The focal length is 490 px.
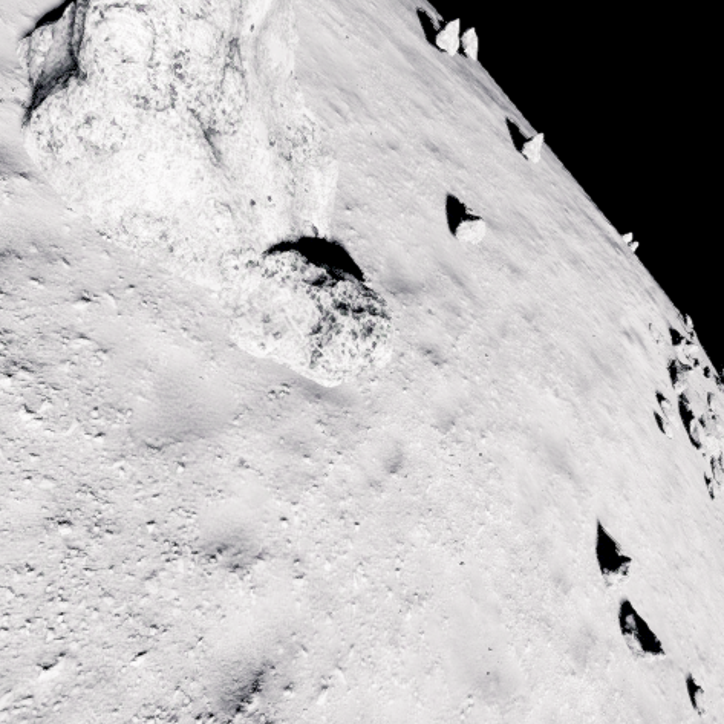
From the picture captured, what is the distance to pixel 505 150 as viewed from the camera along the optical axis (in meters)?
13.3

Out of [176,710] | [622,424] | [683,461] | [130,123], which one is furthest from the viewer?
[683,461]

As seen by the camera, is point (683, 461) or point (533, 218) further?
point (683, 461)

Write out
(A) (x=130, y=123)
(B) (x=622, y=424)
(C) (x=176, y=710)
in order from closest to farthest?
(C) (x=176, y=710) < (A) (x=130, y=123) < (B) (x=622, y=424)

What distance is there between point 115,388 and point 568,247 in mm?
12969

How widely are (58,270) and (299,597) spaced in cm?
374

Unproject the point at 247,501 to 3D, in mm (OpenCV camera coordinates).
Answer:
(-1105, 1322, 4718)

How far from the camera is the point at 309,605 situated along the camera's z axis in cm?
480

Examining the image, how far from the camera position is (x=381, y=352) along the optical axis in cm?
583

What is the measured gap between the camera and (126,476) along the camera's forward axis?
13.2 feet

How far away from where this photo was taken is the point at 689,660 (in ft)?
34.4

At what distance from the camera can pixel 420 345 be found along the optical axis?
7.55 m

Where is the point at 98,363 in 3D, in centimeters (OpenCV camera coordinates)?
(-229, 1, 418)

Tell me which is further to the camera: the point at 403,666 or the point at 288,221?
the point at 288,221

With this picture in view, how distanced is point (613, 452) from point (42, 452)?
1110 centimetres

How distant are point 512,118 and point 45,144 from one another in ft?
48.2

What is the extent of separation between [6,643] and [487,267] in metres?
9.21

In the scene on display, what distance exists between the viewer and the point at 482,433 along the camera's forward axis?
310 inches

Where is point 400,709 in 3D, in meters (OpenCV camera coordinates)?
(0.38, 3.48, 5.12)

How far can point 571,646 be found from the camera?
25.1ft

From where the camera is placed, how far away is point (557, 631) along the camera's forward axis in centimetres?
751

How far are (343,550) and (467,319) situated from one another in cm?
491

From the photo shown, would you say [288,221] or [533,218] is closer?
[288,221]
